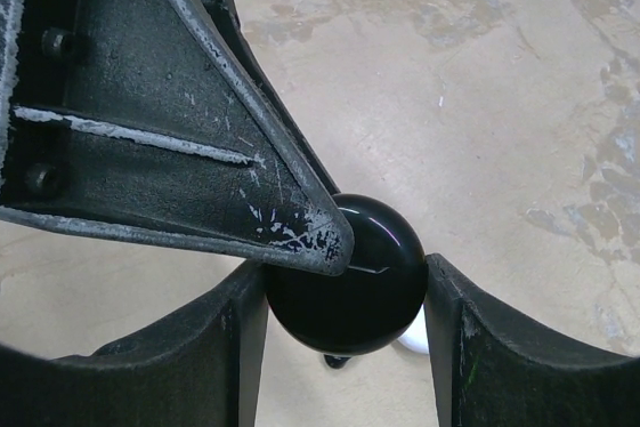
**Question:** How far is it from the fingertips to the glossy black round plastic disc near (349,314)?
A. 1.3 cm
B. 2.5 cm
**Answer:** B.

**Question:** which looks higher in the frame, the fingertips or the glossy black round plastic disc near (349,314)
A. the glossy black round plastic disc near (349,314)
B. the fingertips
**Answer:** B.

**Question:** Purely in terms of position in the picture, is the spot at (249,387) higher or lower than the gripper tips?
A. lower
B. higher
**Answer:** A.

